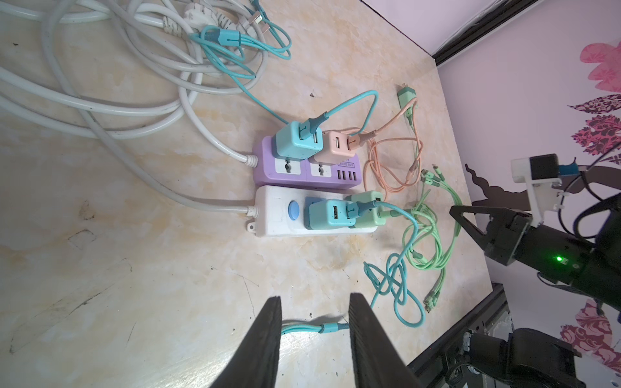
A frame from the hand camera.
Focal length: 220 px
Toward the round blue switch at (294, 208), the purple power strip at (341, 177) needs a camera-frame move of 6 cm to the left, 3 cm down and 6 cm back.
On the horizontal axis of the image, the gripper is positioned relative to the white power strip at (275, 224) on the right.
